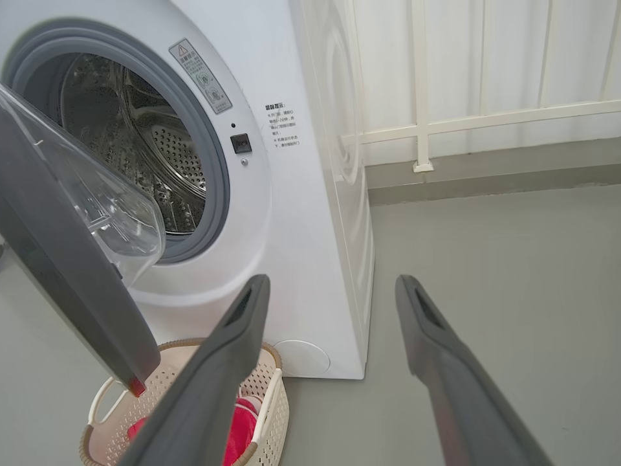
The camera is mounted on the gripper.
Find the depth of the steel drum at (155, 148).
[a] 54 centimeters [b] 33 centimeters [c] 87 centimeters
c

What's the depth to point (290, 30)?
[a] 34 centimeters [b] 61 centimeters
a

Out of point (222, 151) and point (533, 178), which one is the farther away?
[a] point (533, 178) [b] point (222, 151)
a

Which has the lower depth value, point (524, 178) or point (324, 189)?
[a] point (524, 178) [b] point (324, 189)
b

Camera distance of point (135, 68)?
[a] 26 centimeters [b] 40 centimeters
b

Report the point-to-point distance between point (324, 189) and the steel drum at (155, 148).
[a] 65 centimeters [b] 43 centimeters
a

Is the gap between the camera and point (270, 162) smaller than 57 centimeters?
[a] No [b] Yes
b

